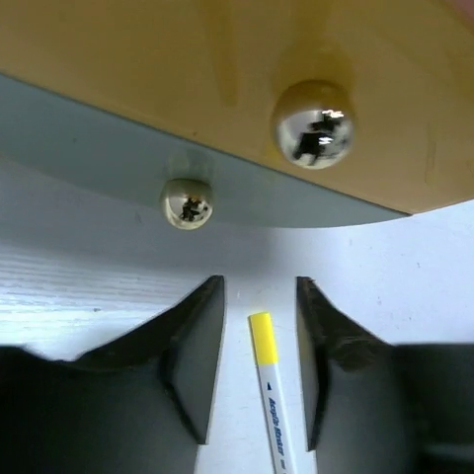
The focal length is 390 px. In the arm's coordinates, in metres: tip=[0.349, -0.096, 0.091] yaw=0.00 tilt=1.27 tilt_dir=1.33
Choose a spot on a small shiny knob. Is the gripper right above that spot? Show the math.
Small shiny knob: at (187, 197)
Spot straight below the gripper: (170, 306)
Gap right in the picture ≈ -0.026 m, ignoring height (the point only appears right of the landing spot because of the viewpoint)
Gap up in the picture ≈ 0.034 m
Picture right, in the arm's axes = (cos(yaw), sin(yaw)) = (cos(0.00), sin(0.00)) = (1.000, 0.000)
Picture up, in the arm's axes = (-sin(yaw), cos(yaw)) = (0.000, 1.000)
Move = gap right · picture right + gap up · picture up = -0.026 · (1.000, 0.000) + 0.034 · (0.000, 1.000) = (-0.026, 0.034) m
New position = tip + move = (0.349, -0.096) + (-0.026, 0.034) = (0.323, -0.062) m
Length of the move = √((-0.026)² + 0.034²) = 0.043 m
Lined up (within 0.02 m)? 0.043 ≥ 0.02, so no
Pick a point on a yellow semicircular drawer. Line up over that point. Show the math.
Yellow semicircular drawer: at (454, 128)
Spot straight below the gripper: (170, 306)
Gap right in the picture ≈ 0.020 m
Gap up in the picture ≈ 0.040 m
Picture right, in the arm's axes = (cos(yaw), sin(yaw)) = (cos(0.00), sin(0.00)) = (1.000, 0.000)
Picture up, in the arm's axes = (-sin(yaw), cos(yaw)) = (0.000, 1.000)
Move = gap right · picture right + gap up · picture up = 0.020 · (1.000, 0.000) + 0.040 · (0.000, 1.000) = (0.020, 0.040) m
New position = tip + move = (0.349, -0.096) + (0.020, 0.040) = (0.369, -0.056) m
Length of the move = √(0.020² + 0.040²) = 0.045 m
Lined up before the move (within 0.02 m)? 0.045 ≥ 0.02, so no
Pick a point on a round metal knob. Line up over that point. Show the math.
Round metal knob: at (314, 128)
Spot straight below the gripper: (170, 306)
Gap right in the picture ≈ -0.026 m, ignoring height (the point only appears right of the landing spot because of the viewpoint)
Gap up in the picture ≈ 0.028 m
Picture right, in the arm's axes = (cos(yaw), sin(yaw)) = (cos(0.00), sin(0.00)) = (1.000, 0.000)
Picture up, in the arm's axes = (-sin(yaw), cos(yaw)) = (0.000, 1.000)
Move = gap right · picture right + gap up · picture up = -0.026 · (1.000, 0.000) + 0.028 · (0.000, 1.000) = (-0.026, 0.028) m
New position = tip + move = (0.349, -0.096) + (-0.026, 0.028) = (0.323, -0.068) m
Length of the move = √((-0.026)² + 0.028²) = 0.038 m
Lined up before the move (within 0.02 m)? 0.038 ≥ 0.02, so no
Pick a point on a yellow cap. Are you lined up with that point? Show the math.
Yellow cap: at (266, 355)
Spot straight below the gripper: (170, 306)
Gap right in the picture ≈ 0.061 m
Gap up in the picture ≈ -0.024 m
Picture right, in the arm's axes = (cos(yaw), sin(yaw)) = (cos(0.00), sin(0.00)) = (1.000, 0.000)
Picture up, in the arm's axes = (-sin(yaw), cos(yaw)) = (0.000, 1.000)
Move = gap right · picture right + gap up · picture up = 0.061 · (1.000, 0.000) + (-0.024) · (0.000, 1.000) = (0.061, -0.024) m
New position = tip + move = (0.349, -0.096) + (0.061, -0.024) = (0.410, -0.120) m
Length of the move = √(0.061² + (-0.024)²) = 0.066 m
Lined up (within 0.02 m)? 0.066 ≥ 0.02, so no
